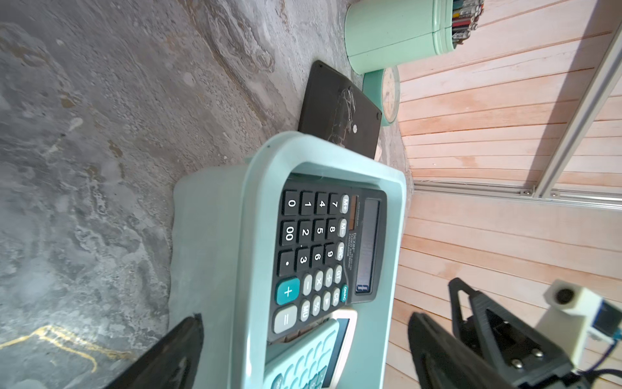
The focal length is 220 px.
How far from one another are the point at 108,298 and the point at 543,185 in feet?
3.251

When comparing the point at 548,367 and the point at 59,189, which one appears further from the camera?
the point at 548,367

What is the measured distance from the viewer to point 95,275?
0.156m

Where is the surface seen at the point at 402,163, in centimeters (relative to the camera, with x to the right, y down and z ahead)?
(31.8, -10.8, 71.6)

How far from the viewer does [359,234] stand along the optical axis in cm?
22.8

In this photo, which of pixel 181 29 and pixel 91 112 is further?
pixel 181 29

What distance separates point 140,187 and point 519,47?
67.4 cm

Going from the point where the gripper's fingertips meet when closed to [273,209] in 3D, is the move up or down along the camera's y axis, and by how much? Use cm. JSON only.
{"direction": "up", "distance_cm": 4.6}

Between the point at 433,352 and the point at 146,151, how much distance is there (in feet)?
0.702

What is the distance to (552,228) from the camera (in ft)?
2.202

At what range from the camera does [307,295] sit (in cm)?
18.2

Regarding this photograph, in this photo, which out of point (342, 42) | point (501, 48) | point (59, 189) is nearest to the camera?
point (59, 189)

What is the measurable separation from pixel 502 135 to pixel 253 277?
79.9 centimetres

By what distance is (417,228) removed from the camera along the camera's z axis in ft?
2.878

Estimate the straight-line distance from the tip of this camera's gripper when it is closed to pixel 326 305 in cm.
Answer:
11.3

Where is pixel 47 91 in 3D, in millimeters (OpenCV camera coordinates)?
(-155, -61, 131)

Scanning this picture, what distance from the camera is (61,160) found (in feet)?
0.452

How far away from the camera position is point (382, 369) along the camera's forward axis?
25.2cm

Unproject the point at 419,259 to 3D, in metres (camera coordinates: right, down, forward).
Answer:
(0.434, 0.215, 0.832)

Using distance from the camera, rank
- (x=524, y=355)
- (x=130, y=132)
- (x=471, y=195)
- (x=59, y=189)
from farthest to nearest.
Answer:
(x=471, y=195) > (x=524, y=355) > (x=130, y=132) > (x=59, y=189)

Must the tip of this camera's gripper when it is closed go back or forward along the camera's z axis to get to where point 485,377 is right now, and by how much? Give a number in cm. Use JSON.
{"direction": "back", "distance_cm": 3.7}

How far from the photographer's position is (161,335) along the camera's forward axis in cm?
19.6

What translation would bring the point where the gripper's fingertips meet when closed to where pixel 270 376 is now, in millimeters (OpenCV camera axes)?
(-26, 74, 68)

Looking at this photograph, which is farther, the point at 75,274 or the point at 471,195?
the point at 471,195

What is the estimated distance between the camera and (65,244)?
14.3 centimetres

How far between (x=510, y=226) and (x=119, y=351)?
1002 mm

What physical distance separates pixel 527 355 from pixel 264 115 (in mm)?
355
